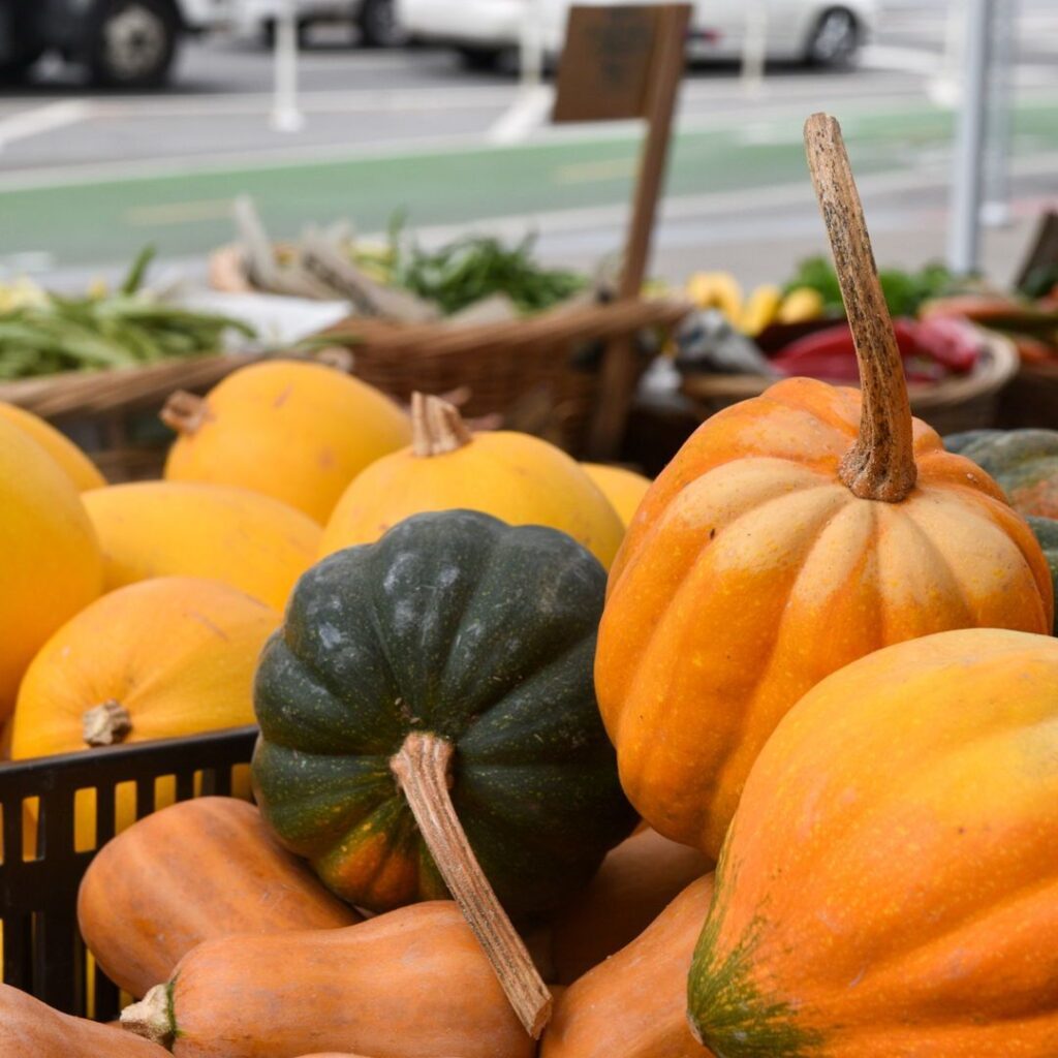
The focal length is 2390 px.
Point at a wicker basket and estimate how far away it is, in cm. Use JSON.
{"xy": [509, 363], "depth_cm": 165.3}
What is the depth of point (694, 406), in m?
1.796
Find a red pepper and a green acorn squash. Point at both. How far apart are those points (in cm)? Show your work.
Red pepper: at (951, 342), depth: about 186.3 cm
Green acorn squash: at (440, 716), depth: about 77.7 cm
Offset across the image: about 41.2 cm
Depth offset = 186.3 - 77.7 = 108.6 cm
Distance = sqrt(offset across the image^2 + depth offset^2) = sqrt(41.2^2 + 108.6^2) = 116.2 cm
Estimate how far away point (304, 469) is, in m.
1.144
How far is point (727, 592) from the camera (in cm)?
70.6
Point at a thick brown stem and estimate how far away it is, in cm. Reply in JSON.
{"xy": [868, 327], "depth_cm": 69.8}
